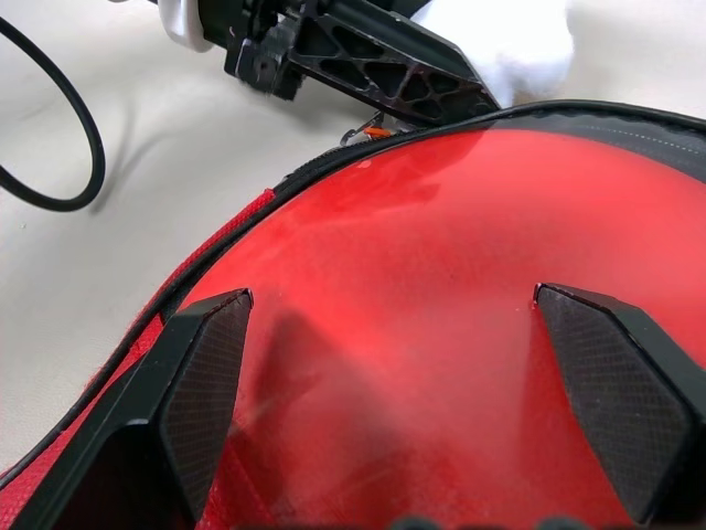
* **d_depth(the spot at pixel (291,262), the spot at pixel (222,395)):** 40 mm
* **d_depth(the spot at pixel (145,150), the spot at pixel (489,66)):** 53 mm
* **d_depth(the spot at pixel (87,209), the spot at pixel (569,127)):** 47 mm
* **depth to the spot at pixel (184,360):** 68 mm
* **distance between the spot at pixel (489,66) and the spot at pixel (222,395):** 136 mm
* **Euclidean the spot at pixel (87,209)–the spot at pixel (184,360):** 153 mm
